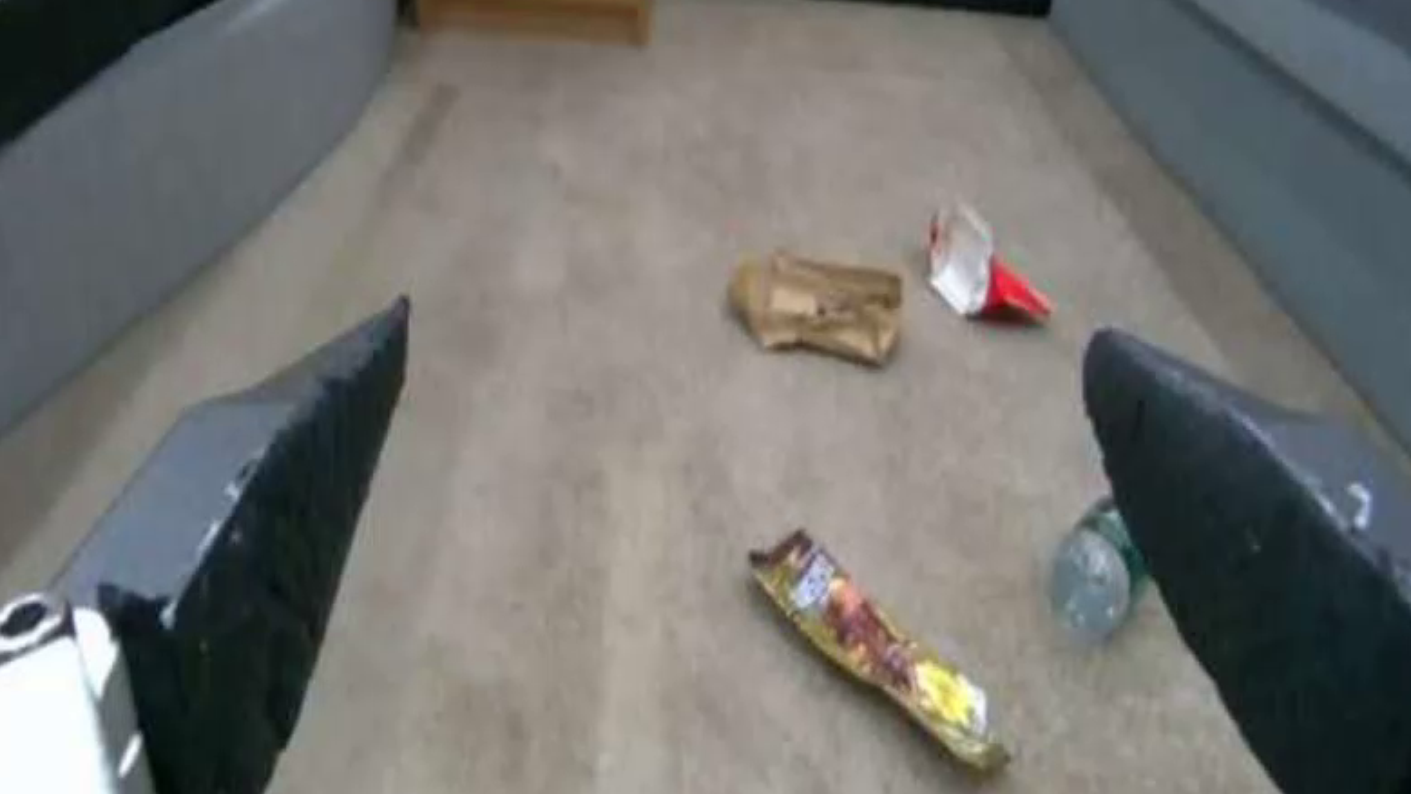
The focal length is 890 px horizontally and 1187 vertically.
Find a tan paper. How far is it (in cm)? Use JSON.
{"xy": [837, 309], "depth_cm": 92.9}
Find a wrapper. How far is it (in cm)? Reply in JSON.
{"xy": [796, 571], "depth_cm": 69.3}
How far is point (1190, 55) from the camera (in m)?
1.238
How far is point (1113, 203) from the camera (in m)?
1.225
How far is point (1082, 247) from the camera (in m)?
1.133
